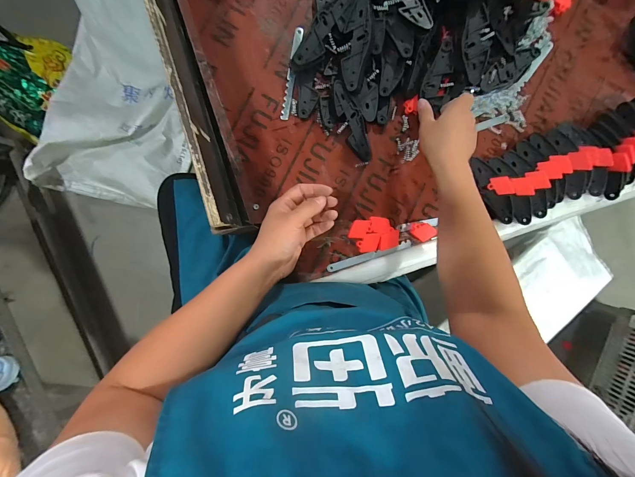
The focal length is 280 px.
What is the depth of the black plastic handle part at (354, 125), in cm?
45.6
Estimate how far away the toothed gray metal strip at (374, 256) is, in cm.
47.3
